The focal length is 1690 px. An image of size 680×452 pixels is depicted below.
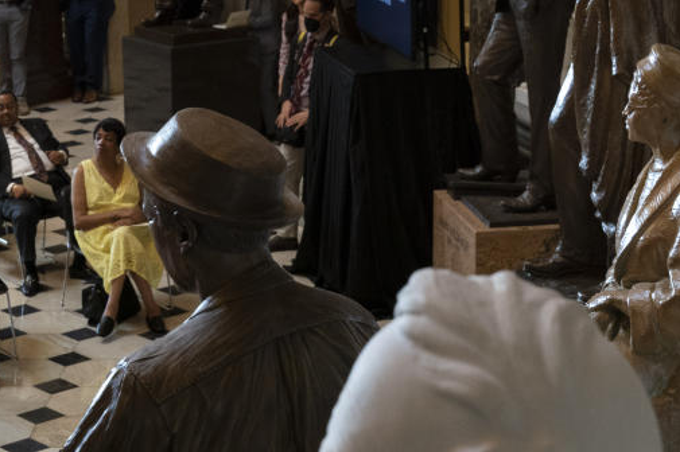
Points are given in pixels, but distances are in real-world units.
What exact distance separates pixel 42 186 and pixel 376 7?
7.77 feet

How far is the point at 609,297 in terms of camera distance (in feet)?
14.3

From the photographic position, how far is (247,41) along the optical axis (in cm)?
1295

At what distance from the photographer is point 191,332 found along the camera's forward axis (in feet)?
10.00

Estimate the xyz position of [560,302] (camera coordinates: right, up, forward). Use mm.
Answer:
(185, -63, 1427)

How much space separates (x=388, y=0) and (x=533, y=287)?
26.5 feet

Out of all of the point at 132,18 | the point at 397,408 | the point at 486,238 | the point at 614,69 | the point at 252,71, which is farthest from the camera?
the point at 132,18

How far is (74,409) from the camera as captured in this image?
337 inches

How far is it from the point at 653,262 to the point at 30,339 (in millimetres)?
5785

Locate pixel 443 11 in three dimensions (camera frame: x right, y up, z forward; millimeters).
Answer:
(859, 1779, 14008)

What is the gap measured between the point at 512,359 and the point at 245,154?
176 centimetres

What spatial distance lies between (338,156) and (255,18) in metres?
3.43

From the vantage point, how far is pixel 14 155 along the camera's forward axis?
10.3 m

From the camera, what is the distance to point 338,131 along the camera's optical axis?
9614mm

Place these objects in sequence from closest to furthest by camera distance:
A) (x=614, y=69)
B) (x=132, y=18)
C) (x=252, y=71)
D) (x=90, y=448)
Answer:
(x=90, y=448) < (x=614, y=69) < (x=252, y=71) < (x=132, y=18)

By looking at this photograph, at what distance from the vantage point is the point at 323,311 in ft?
10.2

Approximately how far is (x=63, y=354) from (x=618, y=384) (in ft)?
26.6

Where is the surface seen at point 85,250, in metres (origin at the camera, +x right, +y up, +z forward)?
(-1.44, -0.14, 9.58)

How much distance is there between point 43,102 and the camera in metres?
15.0

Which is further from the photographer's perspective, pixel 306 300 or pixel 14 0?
pixel 14 0

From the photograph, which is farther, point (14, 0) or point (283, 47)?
point (14, 0)

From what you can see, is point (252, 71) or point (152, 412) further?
point (252, 71)

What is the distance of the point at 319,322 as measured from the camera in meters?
3.09
